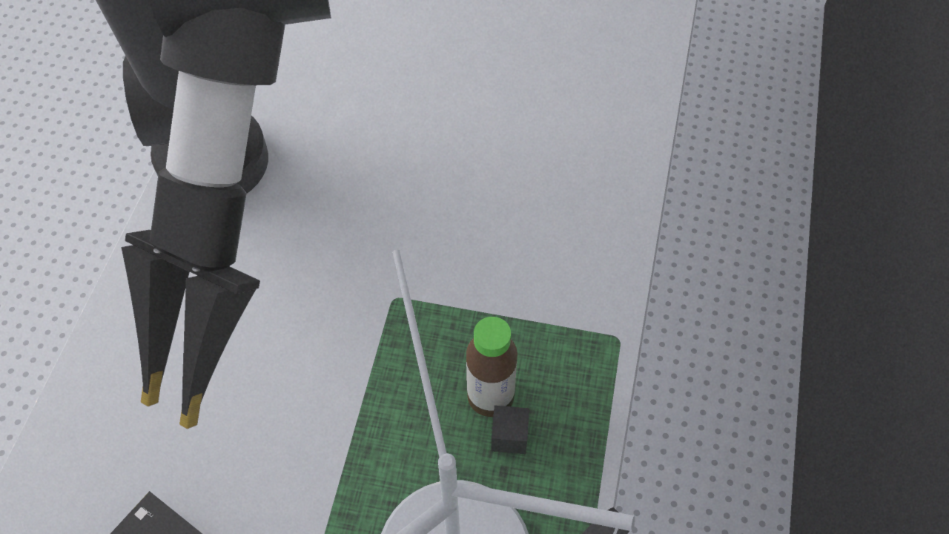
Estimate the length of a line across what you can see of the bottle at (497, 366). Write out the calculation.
Real size ~ 4.1 cm
Edge pixels: (466, 366), (516, 366)
Size in the image = 516 - 466 = 50 px
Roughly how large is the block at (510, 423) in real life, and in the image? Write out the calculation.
Real size ~ 3.9 cm
Edge pixels: (508, 451), (512, 406)
Size in the image = sqrt((512 - 508)**2 + (451 - 406)**2) = 45 px
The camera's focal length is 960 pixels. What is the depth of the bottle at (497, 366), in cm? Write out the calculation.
Depth = focal length * real size / size in the image = 960 * 4.1 / 50 = 78.7 cm
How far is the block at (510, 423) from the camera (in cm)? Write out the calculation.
Depth = focal length * real size / size in the image = 960 * 3.9 / 45 = 83.2 cm
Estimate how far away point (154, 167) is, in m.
0.978
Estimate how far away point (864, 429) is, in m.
1.164
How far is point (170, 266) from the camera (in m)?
0.625
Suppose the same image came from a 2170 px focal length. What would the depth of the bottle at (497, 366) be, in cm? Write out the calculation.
Depth = focal length * real size / size in the image = 2170 * 4.1 / 50 = 177.9 cm
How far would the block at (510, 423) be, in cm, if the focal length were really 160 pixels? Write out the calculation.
Depth = focal length * real size / size in the image = 160 * 3.9 / 45 = 13.9 cm
